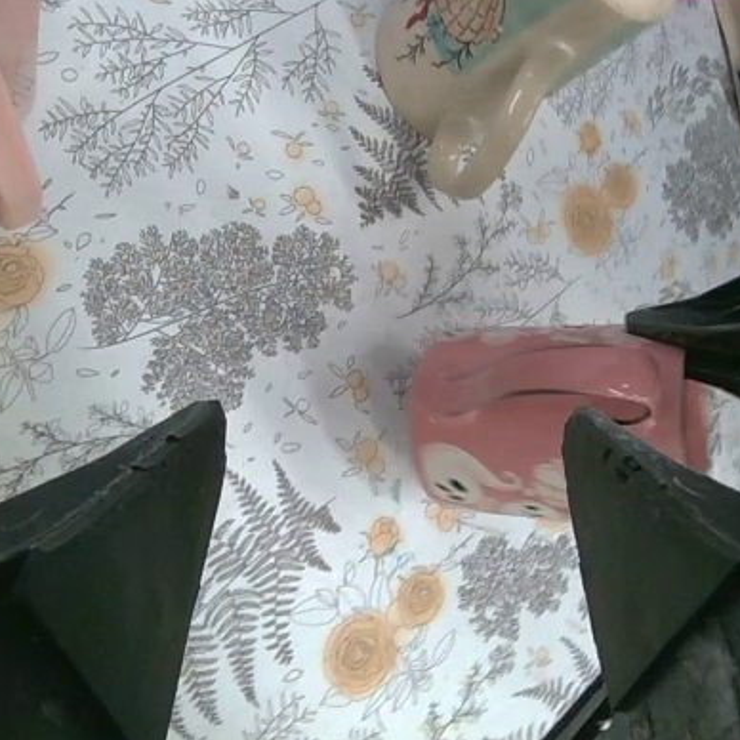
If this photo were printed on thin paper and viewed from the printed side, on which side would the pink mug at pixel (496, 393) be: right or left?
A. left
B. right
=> B
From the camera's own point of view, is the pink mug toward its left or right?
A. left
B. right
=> B
